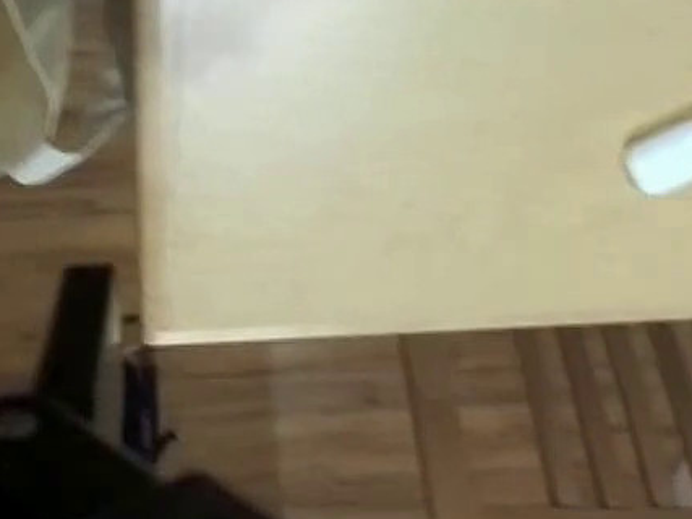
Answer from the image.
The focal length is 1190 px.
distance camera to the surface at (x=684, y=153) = 75.8 centimeters
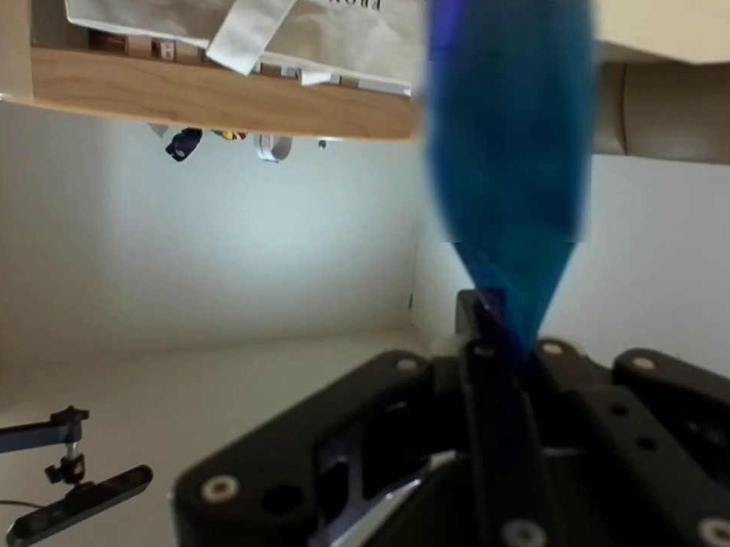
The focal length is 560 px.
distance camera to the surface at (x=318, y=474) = 9.5 centimeters
